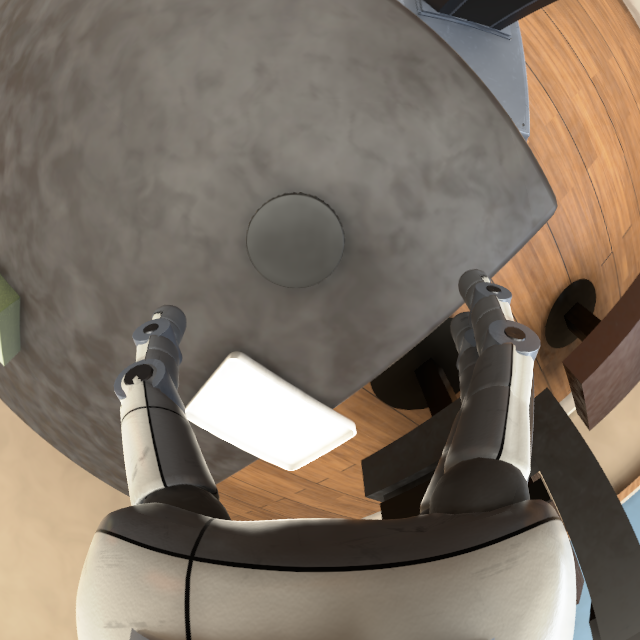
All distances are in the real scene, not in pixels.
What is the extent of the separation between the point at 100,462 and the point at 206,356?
45.1 cm

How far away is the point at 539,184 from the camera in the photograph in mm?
166

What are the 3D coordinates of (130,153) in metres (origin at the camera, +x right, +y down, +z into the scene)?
(-0.147, -0.129, 0.156)

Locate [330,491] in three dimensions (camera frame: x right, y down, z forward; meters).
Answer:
(0.082, 1.335, 1.910)

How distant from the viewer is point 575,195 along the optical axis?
811 mm

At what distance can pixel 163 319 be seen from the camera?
111mm

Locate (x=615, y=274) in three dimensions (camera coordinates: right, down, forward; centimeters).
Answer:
(175.3, -27.0, 98.7)

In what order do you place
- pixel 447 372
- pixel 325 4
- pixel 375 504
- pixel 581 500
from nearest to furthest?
pixel 325 4
pixel 581 500
pixel 447 372
pixel 375 504

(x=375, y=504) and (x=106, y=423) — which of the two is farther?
(x=375, y=504)

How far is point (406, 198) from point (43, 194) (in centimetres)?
33.5

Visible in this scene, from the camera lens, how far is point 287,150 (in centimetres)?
16.5

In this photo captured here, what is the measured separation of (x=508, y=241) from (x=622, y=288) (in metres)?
1.953

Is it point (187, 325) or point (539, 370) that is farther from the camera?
point (539, 370)

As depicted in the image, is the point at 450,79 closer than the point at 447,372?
Yes

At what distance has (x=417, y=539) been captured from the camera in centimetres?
2.7

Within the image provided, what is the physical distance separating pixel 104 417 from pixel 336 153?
1.457 feet

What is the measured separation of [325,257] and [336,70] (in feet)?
0.444

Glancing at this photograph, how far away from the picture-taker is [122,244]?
0.193m

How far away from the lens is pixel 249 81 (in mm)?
138

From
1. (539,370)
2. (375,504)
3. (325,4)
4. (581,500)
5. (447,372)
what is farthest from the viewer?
(375,504)

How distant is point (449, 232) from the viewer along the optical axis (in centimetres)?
19.3

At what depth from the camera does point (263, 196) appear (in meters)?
0.181

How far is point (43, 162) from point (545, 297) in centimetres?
166.5
